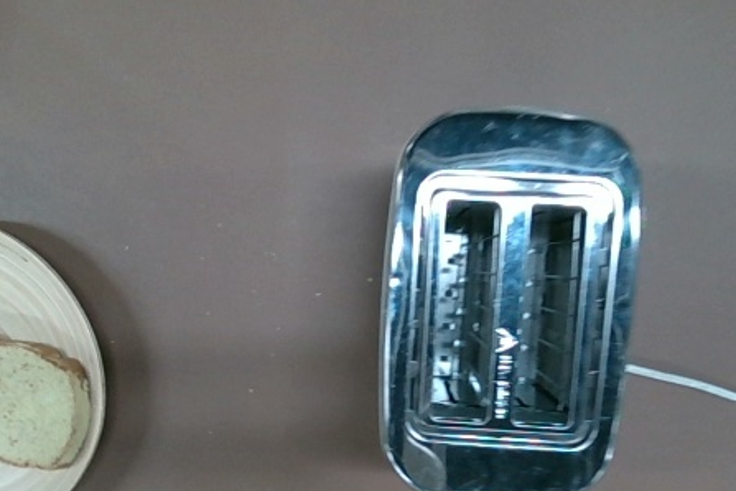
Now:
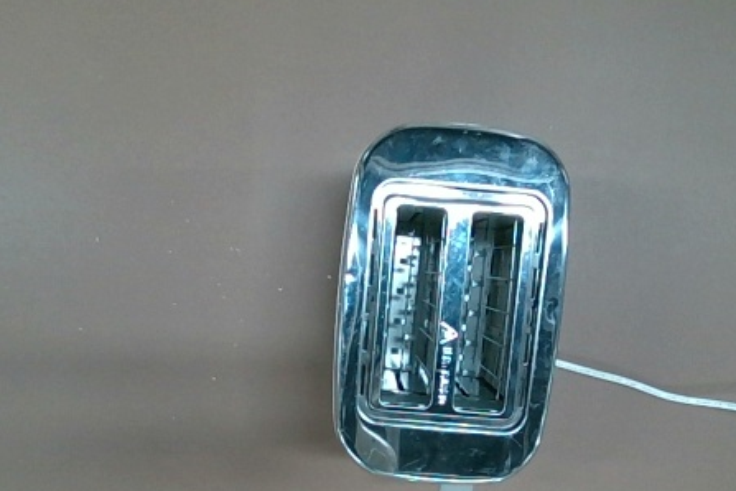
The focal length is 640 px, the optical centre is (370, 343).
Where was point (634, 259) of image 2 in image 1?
[703, 250]
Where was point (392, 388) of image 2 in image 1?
[443, 399]
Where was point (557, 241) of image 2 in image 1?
[626, 234]
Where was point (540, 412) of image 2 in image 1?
[610, 425]
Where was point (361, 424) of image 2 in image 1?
[411, 441]
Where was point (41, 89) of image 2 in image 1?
[65, 93]
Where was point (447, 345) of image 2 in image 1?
[505, 353]
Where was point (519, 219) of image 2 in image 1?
[581, 211]
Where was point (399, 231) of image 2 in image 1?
[447, 229]
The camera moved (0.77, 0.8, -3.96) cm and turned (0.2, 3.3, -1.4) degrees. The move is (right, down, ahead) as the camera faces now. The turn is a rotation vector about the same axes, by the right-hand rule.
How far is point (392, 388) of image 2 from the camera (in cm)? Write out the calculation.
Same point in image 1: (443, 399)
Lens distortion: small
Without the rotation = (443, 399) rotated by (-0.2, -3.3, 1.4) degrees = (404, 402)
Shift in y = 402 - 388 = 14 px
Pixels from centre = 402 - 343 = 59 px
Depth = (focal length * move down - pixels from centre * move ahead) / shift = (640 * 0.8 - 59 * (-3.96)) / 14 = (512 - (-233.64)) / 14 = 745.64 / 14 = 53.3 cm
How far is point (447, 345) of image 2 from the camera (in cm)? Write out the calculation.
Same point in image 1: (505, 353)
Lens distortion: small
Without the rotation = (505, 353) rotated by (-0.2, -3.3, 1.4) degrees = (467, 358)
Shift in x = 467 - 447 = 20 px
Pixels from centre = 467 - 370 = 97 px
Depth = (focal length * move right - pixels from centre * move ahead) / shift = (640 * 0.77 - 97 * (-3.96)) / 20 = (492.8 - (-384.12)) / 20 = 876.92 / 20 = 43.8 cm
